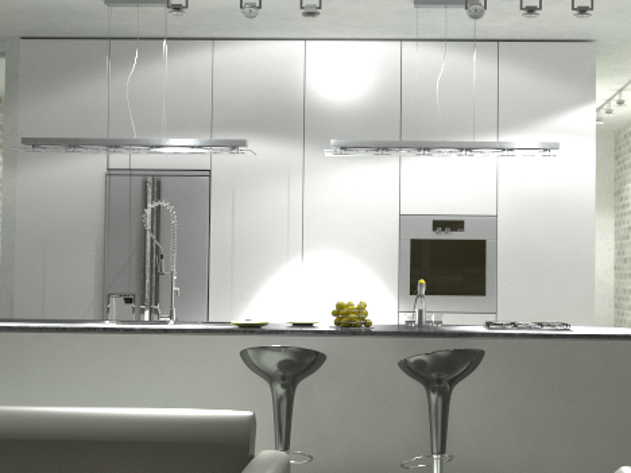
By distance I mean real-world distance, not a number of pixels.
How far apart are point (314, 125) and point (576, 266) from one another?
2.13 metres

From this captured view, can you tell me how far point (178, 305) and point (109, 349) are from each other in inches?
73.5

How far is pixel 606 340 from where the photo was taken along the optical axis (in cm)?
659

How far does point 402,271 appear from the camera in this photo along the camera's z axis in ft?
28.1

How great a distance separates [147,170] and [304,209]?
1.21 m

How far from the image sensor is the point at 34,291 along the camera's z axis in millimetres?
8789

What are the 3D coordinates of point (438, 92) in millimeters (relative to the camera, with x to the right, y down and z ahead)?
(892, -1042, 8594)

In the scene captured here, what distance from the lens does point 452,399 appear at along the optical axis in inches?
262

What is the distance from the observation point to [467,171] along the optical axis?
8566 mm

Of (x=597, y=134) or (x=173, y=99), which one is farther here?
(x=597, y=134)

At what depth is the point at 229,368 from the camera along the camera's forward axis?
675cm

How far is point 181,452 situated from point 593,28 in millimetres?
4617

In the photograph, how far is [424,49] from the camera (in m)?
8.62

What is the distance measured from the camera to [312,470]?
264 inches

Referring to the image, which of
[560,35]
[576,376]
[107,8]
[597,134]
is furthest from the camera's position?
[597,134]

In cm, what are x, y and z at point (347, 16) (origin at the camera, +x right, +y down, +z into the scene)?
(21, -146, 793)

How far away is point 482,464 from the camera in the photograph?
662cm

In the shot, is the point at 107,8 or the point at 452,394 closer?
the point at 452,394

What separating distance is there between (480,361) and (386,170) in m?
2.73

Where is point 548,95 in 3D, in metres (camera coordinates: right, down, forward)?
(1.68, -1.02, 8.54)

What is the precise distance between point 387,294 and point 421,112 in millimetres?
1335

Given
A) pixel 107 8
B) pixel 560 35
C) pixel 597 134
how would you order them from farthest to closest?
pixel 597 134 → pixel 560 35 → pixel 107 8

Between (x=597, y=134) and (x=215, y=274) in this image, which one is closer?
(x=215, y=274)
